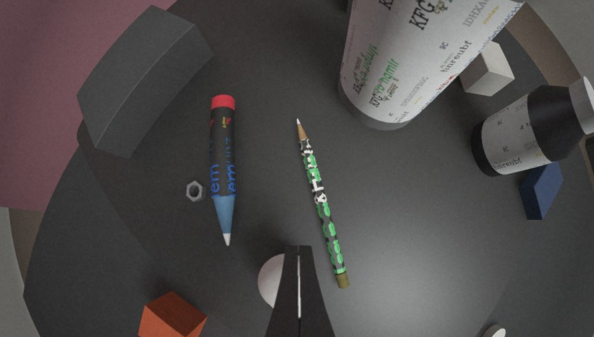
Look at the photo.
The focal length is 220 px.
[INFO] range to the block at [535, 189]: 10.4 cm.
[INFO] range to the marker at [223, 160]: 13.1 cm.
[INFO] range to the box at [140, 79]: 11.9 cm.
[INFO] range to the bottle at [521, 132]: 8.0 cm.
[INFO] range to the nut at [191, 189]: 14.3 cm.
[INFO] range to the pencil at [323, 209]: 13.1 cm.
